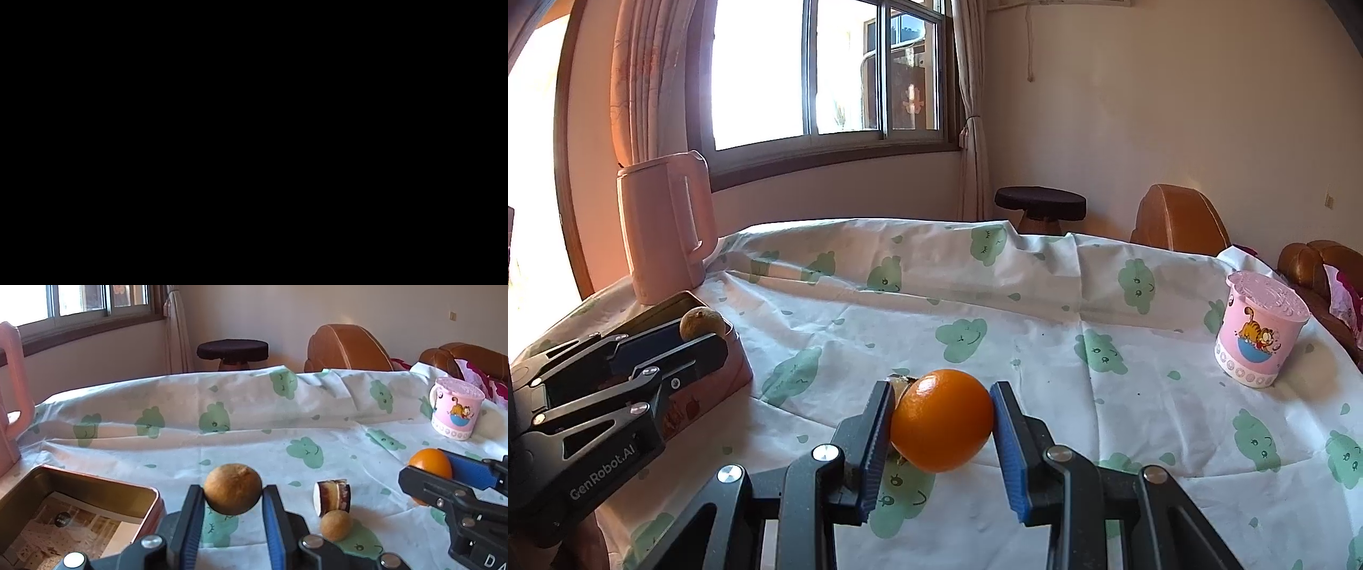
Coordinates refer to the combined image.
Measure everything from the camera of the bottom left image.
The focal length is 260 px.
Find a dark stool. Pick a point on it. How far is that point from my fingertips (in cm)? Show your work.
Where the fingertips would meet: pixel (232, 495), depth: about 13.1 cm
Dark stool: pixel (233, 350), depth: about 192.4 cm
Ahead = object depth - fingertip depth = 192.4 - 13.1 = 179.3 cm
Right of the fingertips: about 0.2 cm
Down from the fingertips: about -62.8 cm
Straight-line distance = sqrt(ahead^2 + right^2 + down^2) = sqrt(179.3^2 + 0.2^2 + (-62.8)^2) = 190.0 cm
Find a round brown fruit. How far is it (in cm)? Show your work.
Location: (233, 488)
Opposite edges: (203, 490), (262, 490)
Apparent size = 262 - 203 = 59 px
True size: about 2.6 cm
Distance = focal length * true size / apparent size = 260 * 2.6 / 59 = 11.5 cm
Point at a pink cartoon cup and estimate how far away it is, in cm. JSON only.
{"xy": [456, 407], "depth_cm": 29.7}
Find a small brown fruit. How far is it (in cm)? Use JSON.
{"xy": [336, 524], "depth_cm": 18.0}
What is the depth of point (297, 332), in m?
2.27
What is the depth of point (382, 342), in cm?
211.7
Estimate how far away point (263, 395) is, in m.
0.38
